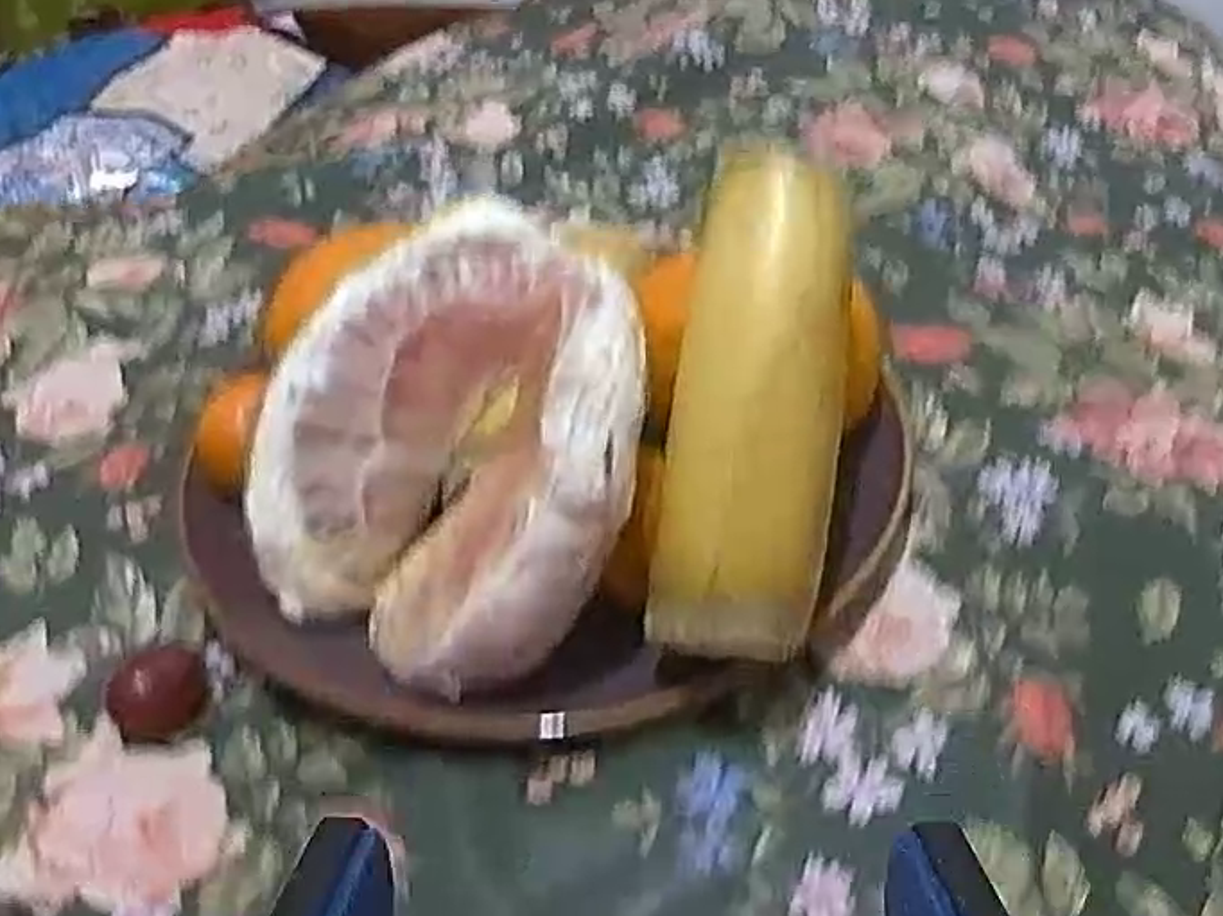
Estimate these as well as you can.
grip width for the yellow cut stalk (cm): 3
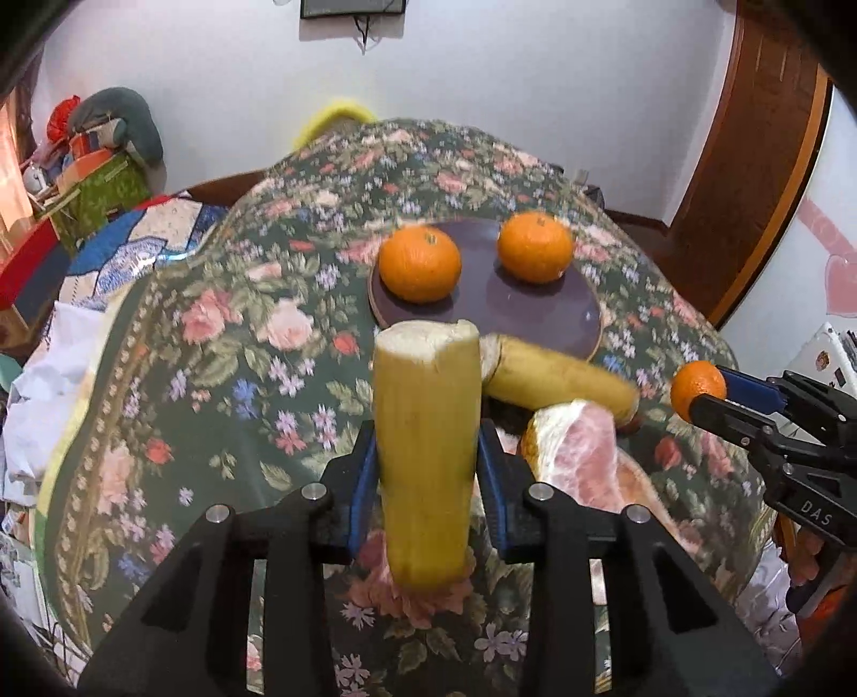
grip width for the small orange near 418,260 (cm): 6
